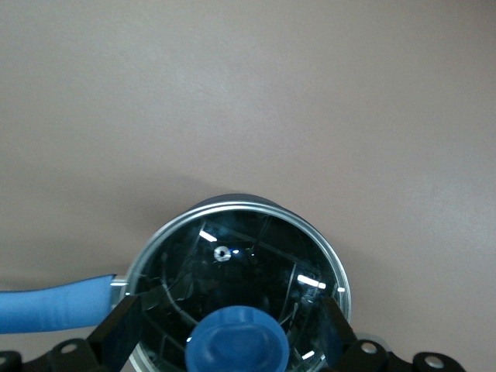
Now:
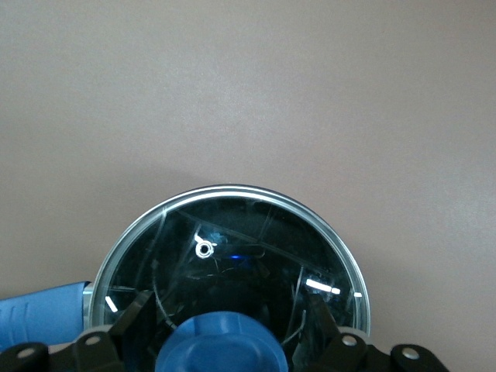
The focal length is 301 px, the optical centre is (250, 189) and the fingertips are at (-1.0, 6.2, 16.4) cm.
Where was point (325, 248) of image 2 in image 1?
[315, 251]
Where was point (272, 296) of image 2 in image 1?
[271, 289]
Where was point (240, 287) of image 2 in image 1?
[244, 280]
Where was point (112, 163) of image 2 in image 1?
[129, 167]
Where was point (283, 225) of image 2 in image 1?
[282, 231]
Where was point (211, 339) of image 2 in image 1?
[230, 326]
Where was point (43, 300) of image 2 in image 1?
[80, 289]
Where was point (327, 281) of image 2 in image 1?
[315, 277]
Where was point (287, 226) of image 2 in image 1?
[285, 232]
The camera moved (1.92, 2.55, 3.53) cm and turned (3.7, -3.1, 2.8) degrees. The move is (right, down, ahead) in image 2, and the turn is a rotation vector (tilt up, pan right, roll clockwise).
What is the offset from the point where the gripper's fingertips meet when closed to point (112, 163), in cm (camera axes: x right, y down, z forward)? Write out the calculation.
Match in image 1: (129, 167)
Lens distortion: small
Without the rotation = (129, 167) rotated by (-3.7, 3.1, -2.8) degrees = (147, 192)
Disparity in x = 147 - 112 = 35 px
Pixels from centre = 147 - 250 = -103 px
Depth = (focal length * move right - pixels from centre * move ahead) / disparity = (301 * 1.92 - (-103) * 3.53) / 35 = (577.92 - (-363.59)) / 35 = 941.51 / 35 = 26.9 cm
Right of the camera = (x - centre x) * depth / focal length = (112 - 250) * 26.9 / 301 = -12.3 cm
Down from the camera = (y - centre y) * depth / focal length = (163 - 189) * 26.9 / 301 = -2.3 cm
Offset = (right, down, depth) - fingertips = (-12.3, -2.3, 26.9) - (-1.0, 6.2, 16.4) = (-11.3, -8.5, 10.5) cm
Would the fingertips close on that exact spot? no
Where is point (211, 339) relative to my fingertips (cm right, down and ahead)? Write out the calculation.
Match in image 1: (230, 326)
Lens distortion: small
Without the rotation = (230, 326) rotated by (-3.7, 3.1, -2.8) degrees = (253, 350)
Disparity in x = 253 - 211 = 42 px
Pixels from centre = 253 - 250 = 3 px
Depth = (focal length * move right - pixels from centre * move ahead) / disparity = (301 * 1.92 - 3 * 3.53) / 42 = (577.92 - 10.59) / 42 = 567.33 / 42 = 13.5 cm
Right of the camera = (x - centre x) * depth / focal length = (211 - 250) * 13.5 / 301 = -1.7 cm
Down from the camera = (y - centre y) * depth / focal length = (339 - 189) * 13.5 / 301 = 6.7 cm
Offset = (right, down, depth) - fingertips = (-1.7, 6.7, 13.5) - (-1.0, 6.2, 16.4) = (-0.7, 0.5, -2.9) cm
Would the fingertips close on that exact spot? maybe
